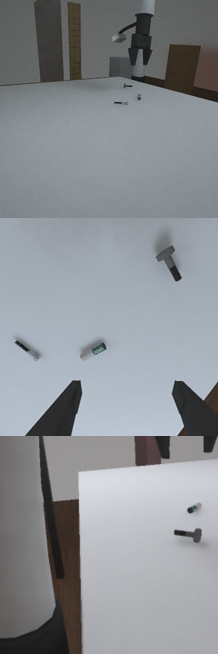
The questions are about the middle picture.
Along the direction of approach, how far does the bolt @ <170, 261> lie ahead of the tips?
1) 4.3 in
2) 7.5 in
1
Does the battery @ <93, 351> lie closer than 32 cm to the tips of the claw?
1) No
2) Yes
2
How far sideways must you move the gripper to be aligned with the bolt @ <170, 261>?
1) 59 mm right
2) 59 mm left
1
